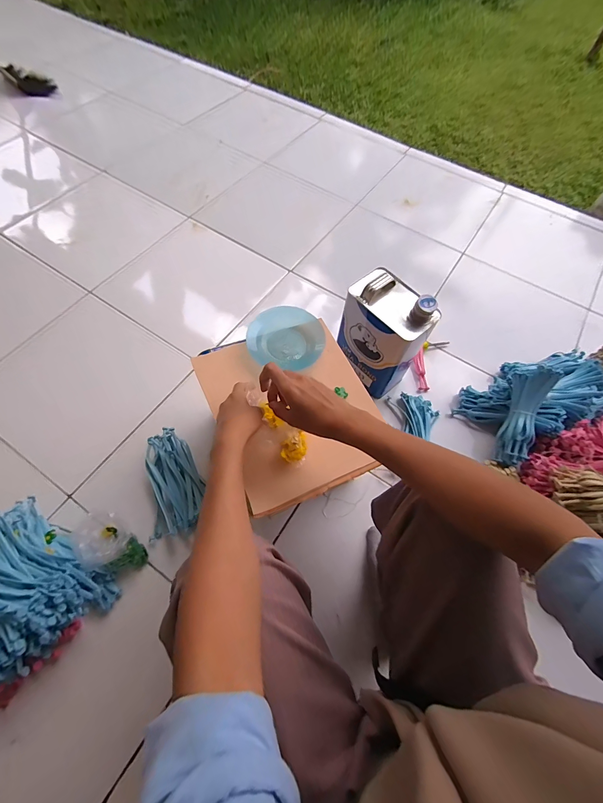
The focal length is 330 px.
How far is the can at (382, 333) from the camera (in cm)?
72.0
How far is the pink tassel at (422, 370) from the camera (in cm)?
84.4
